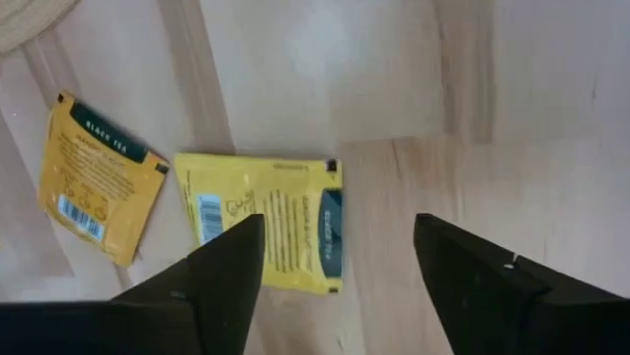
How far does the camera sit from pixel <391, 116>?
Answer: Pixel <391, 116> lies at roughly 12.3 cm from the camera.
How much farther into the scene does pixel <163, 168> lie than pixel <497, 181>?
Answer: The extra depth of pixel <163, 168> over pixel <497, 181> is 3.8 cm.
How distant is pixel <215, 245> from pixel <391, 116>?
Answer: The straight-line distance between pixel <391, 116> and pixel <215, 245> is 7.7 cm.
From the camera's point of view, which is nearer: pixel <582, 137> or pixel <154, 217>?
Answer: Looking at pixel <582, 137> and pixel <154, 217>, the camera sits closer to pixel <582, 137>.
